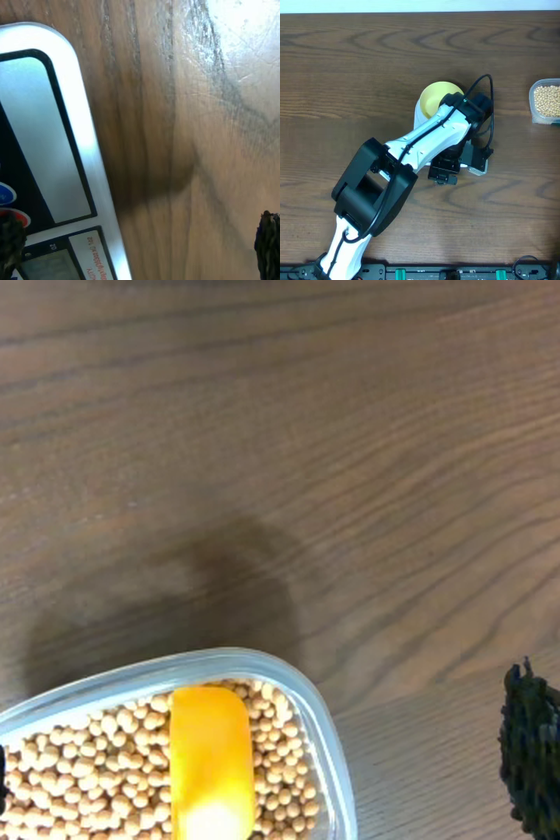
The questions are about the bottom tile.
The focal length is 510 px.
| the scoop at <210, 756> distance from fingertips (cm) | 9.6 |
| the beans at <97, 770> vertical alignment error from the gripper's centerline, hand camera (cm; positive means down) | 9.7 |
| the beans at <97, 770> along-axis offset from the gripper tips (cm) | 8.2 |
